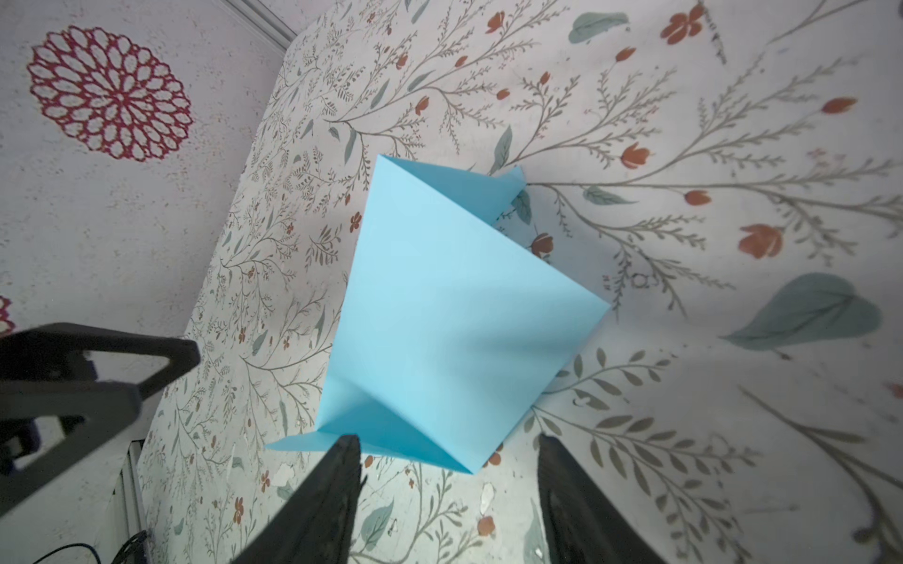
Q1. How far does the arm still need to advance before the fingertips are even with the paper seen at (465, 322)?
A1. About 4.5 cm along the axis.

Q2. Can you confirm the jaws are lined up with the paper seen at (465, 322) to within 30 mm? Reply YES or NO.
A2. YES

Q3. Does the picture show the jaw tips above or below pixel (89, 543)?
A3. In the picture, the jaw tips are above pixel (89, 543).

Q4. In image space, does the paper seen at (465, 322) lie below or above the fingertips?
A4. The paper seen at (465, 322) appears above the fingertips in the frame.

